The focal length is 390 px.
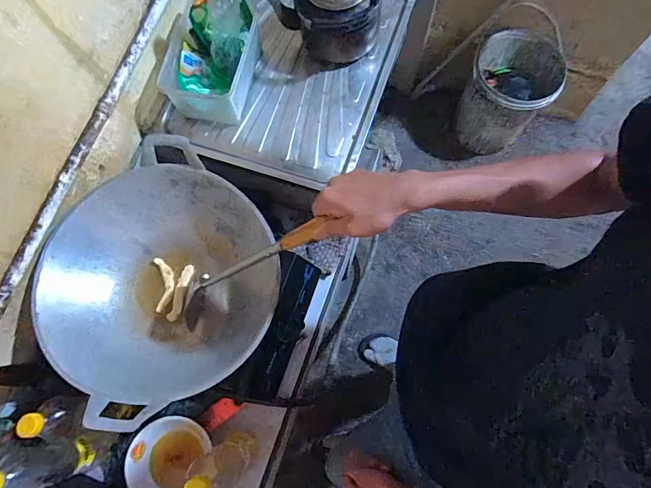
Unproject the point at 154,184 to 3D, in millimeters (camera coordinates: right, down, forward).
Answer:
(-304, -105, 708)

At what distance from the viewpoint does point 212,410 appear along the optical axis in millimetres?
764

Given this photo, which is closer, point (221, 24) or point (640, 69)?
point (221, 24)

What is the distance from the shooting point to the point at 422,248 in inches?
57.46

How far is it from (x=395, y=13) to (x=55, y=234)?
31.79 inches

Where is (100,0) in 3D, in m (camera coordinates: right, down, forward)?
(-0.358, -0.388, 0.636)

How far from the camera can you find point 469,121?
151.8 centimetres

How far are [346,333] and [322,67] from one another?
2.924 ft

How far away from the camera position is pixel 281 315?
0.793 m

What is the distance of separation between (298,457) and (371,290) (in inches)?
23.73

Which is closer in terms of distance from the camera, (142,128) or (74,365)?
(74,365)

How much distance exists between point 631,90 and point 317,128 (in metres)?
1.769

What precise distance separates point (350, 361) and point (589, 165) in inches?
42.44

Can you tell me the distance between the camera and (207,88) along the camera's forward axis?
819mm

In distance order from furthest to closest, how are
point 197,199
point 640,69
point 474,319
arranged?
point 640,69 → point 197,199 → point 474,319

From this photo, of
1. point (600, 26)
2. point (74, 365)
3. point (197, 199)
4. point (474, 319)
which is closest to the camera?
point (474, 319)

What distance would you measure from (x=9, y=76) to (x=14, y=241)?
0.803 feet

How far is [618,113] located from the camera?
1.668m

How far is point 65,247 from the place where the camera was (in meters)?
0.672

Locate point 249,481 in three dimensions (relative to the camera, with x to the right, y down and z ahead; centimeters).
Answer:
(-14.7, 46.4, 76.9)

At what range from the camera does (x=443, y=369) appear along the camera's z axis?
49.9cm

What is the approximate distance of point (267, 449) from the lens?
0.783 m

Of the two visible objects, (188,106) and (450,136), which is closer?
(188,106)
